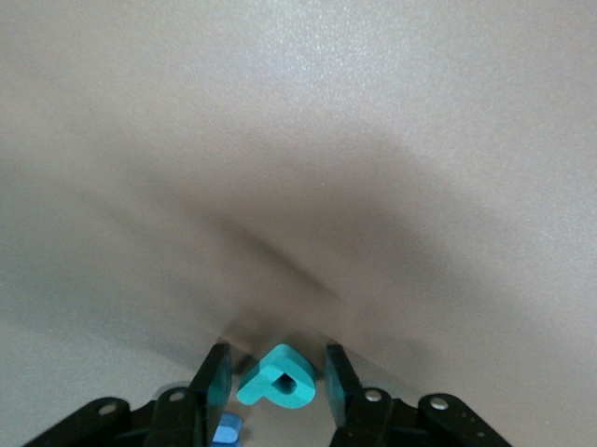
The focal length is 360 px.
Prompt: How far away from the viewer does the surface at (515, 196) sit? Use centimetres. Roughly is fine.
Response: 13 cm.

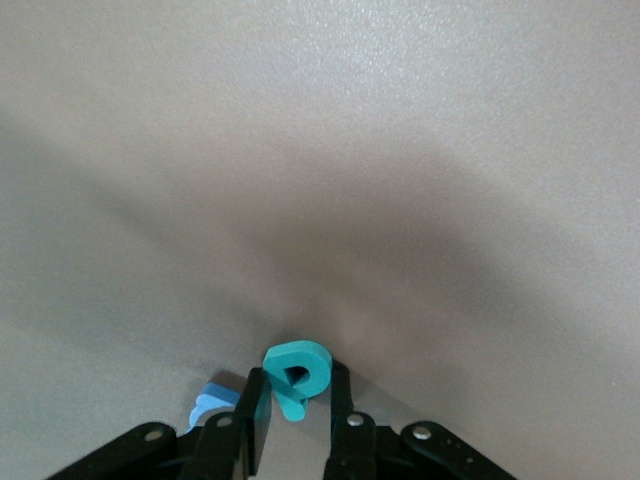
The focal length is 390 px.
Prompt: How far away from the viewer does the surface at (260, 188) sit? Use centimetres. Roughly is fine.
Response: 14 cm.

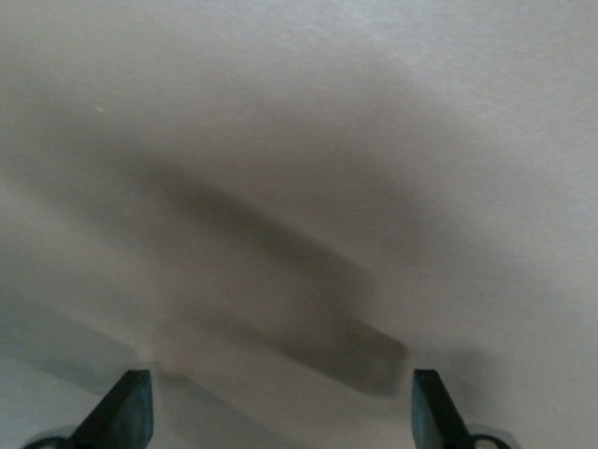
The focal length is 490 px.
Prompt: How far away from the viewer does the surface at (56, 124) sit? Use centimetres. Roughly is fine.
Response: 13 cm.

